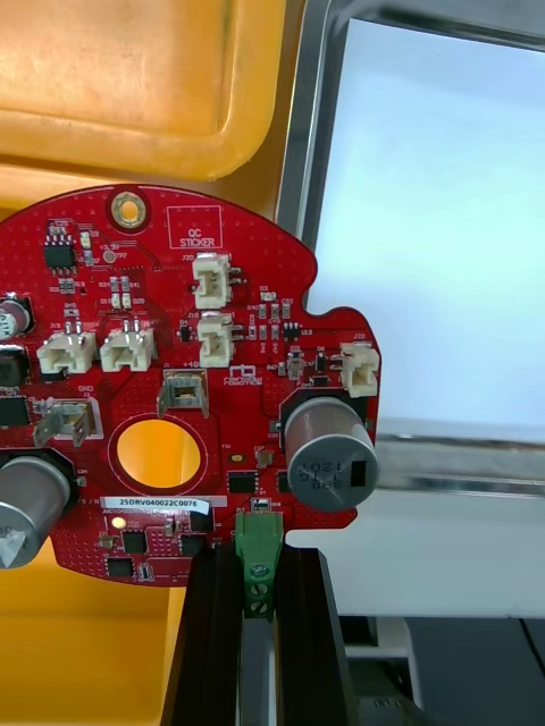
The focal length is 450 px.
<question>Can you tell how much farther the camera is from point (114, 631) than from point (429, 195)?
A) 12.4 centimetres
B) 6.8 centimetres
C) 3.7 centimetres</question>
<answer>B</answer>
<question>Which sits closer to the camera, point (21, 143) or point (385, 444), in this frame?
A) point (21, 143)
B) point (385, 444)</question>
<answer>A</answer>
<question>how far away is point (516, 492) from the camera in this shot
A) 12.3 centimetres
B) 26.6 centimetres
C) 57.4 centimetres</question>
<answer>B</answer>
<question>What depth would a depth sensor at the camera report for point (84, 667)?
A) 28.3 centimetres
B) 41.0 centimetres</question>
<answer>A</answer>
<question>Could you tell me how far apart point (429, 195) and point (21, 143) really are?
A) 12.6 centimetres
B) 18.9 centimetres
C) 8.4 centimetres</question>
<answer>B</answer>
